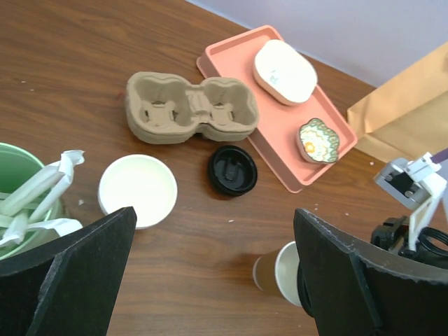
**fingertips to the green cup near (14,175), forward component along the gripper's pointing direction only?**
9.7 centimetres

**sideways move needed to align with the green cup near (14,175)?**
left 20.6 centimetres

